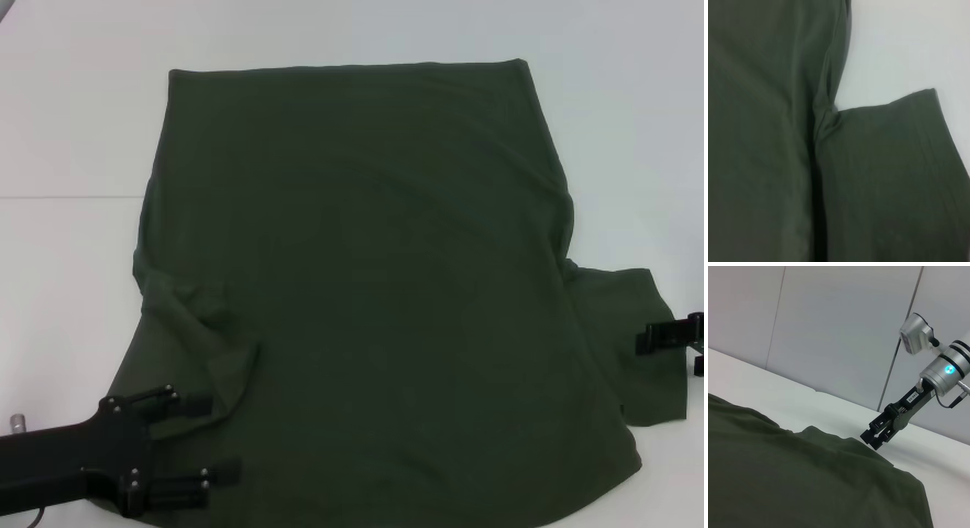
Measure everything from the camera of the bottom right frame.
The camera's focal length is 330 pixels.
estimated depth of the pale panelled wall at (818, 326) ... 93.6 cm
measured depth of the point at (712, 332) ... 108.3 cm
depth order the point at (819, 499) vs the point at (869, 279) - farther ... the point at (869, 279)
